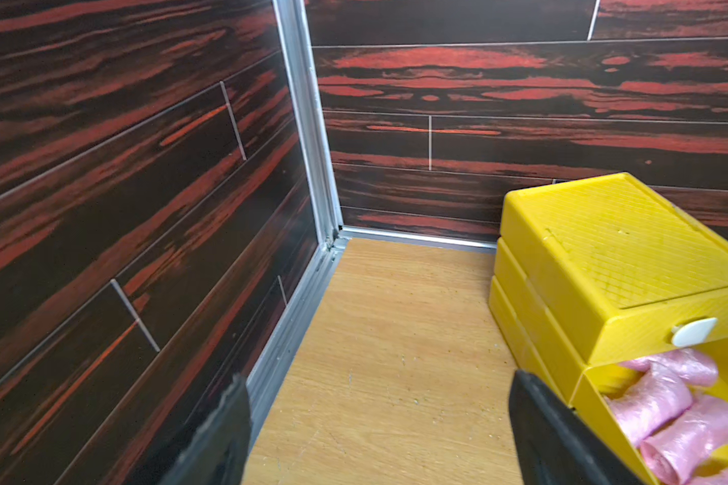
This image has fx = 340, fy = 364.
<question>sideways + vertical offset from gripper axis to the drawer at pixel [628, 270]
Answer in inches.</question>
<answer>right by 10.1, then down by 5.1</answer>
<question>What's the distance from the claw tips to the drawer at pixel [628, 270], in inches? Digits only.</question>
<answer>14.2</answer>
